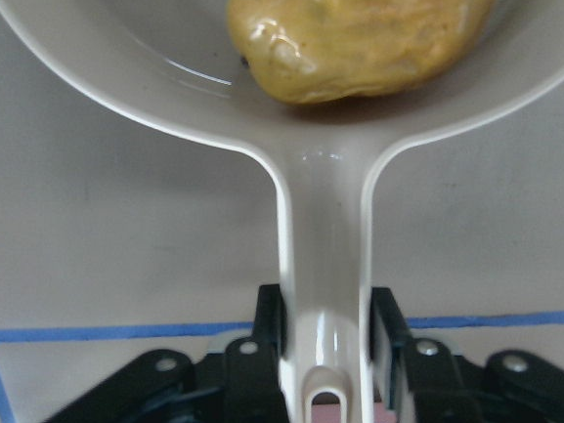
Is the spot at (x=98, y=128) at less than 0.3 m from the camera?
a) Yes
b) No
a
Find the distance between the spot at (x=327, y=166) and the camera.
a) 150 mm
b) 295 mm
a
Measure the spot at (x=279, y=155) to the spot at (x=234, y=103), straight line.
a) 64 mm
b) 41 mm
b
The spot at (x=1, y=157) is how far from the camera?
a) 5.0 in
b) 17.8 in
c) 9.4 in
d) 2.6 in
c
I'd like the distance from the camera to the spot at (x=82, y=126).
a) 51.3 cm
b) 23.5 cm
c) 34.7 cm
b
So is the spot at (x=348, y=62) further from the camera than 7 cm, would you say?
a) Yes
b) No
a
